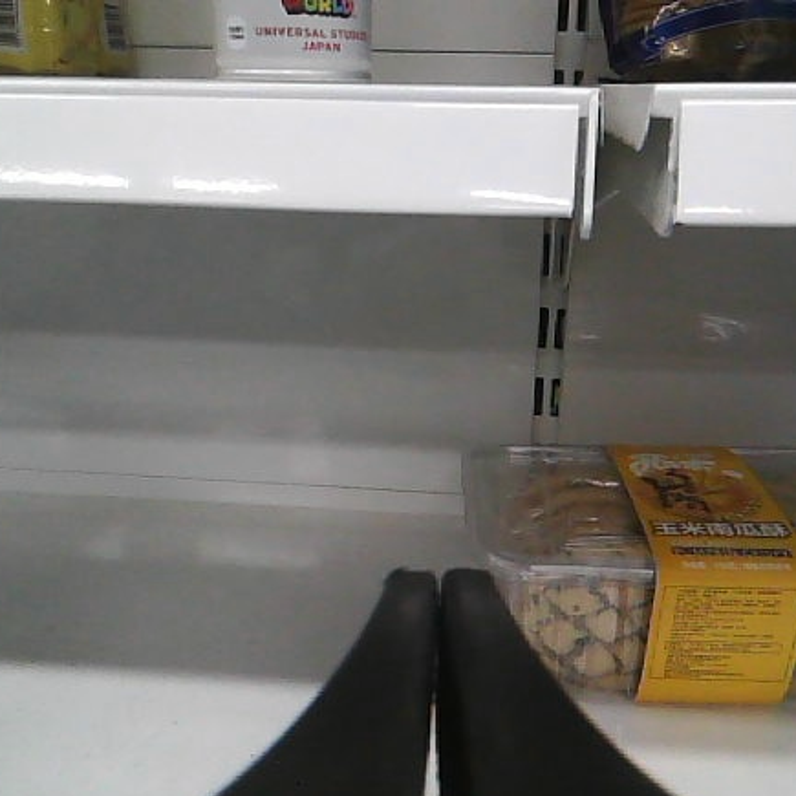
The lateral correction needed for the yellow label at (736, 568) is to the right.
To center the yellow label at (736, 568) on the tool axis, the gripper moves 13.8 centimeters right and 14.5 centimeters down.
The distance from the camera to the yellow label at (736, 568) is 41.4 centimeters.
